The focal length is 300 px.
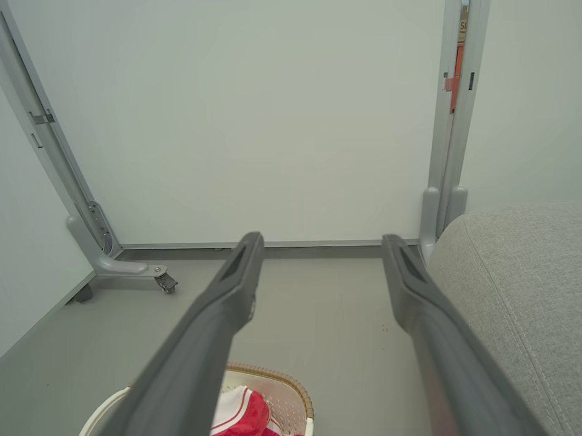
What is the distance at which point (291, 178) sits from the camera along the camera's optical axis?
2.553ft

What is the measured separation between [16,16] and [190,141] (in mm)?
474

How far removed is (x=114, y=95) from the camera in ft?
2.441

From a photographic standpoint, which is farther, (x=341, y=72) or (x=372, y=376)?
(x=341, y=72)

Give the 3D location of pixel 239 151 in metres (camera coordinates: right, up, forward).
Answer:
(-0.130, 0.168, 0.764)

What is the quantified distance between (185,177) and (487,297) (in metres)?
0.746

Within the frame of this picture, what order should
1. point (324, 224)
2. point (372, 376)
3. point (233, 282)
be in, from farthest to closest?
point (324, 224), point (372, 376), point (233, 282)

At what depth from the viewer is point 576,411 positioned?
7.52 inches

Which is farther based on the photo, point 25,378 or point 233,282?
point 25,378

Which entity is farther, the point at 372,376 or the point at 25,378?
the point at 25,378

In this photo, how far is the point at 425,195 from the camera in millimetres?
729

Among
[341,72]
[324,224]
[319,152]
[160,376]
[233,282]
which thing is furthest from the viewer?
[324,224]

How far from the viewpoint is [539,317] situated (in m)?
0.256

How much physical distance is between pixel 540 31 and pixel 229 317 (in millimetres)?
782

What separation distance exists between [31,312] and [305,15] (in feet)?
2.930

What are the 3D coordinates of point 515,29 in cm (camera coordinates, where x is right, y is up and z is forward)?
(44.1, 37.2, 53.8)

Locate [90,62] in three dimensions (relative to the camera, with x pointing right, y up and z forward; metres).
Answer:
(-0.472, 0.368, 0.711)

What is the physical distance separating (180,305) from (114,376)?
0.698ft

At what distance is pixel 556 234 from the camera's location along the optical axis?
12.92 inches

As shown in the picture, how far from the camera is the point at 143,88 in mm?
723

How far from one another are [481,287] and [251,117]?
59.4 cm

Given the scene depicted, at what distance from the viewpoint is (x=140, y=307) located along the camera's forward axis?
2.756 ft

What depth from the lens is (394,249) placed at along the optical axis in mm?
97
